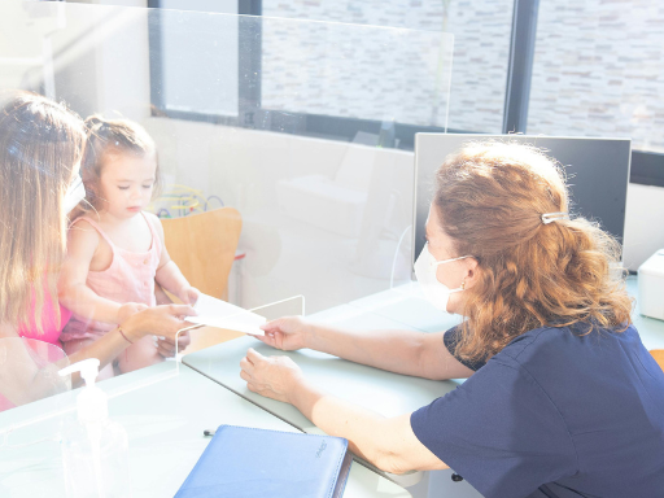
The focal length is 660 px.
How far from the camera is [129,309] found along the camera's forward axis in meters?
1.12

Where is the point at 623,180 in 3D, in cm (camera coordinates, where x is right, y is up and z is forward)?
(73, 17, 162)

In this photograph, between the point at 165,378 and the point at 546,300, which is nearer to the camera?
the point at 546,300

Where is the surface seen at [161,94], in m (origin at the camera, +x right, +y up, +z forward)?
(-0.27, 0.25, 1.08)

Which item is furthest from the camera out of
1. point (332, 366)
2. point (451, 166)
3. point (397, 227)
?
point (397, 227)

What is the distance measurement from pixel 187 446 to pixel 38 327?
0.91ft

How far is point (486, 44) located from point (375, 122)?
856mm

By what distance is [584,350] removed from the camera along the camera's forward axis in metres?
0.88

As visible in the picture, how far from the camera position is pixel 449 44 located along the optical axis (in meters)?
1.85

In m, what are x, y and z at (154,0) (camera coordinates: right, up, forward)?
(-0.34, 0.48, 1.29)

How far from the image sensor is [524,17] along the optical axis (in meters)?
2.14

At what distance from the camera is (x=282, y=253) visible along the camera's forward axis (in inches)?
57.0

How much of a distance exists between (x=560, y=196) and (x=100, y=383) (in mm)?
805

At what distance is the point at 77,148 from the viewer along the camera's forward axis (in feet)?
3.09

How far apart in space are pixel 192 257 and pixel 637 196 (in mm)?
1428

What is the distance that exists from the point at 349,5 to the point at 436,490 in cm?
197

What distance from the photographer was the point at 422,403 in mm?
1131

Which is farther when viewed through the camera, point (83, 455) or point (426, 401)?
point (426, 401)

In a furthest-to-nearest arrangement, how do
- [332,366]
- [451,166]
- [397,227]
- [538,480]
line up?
[397,227]
[332,366]
[451,166]
[538,480]

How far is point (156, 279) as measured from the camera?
3.82 ft

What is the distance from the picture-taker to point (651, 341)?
58.6 inches

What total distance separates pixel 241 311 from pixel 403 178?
26.8 inches

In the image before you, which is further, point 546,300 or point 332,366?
point 332,366
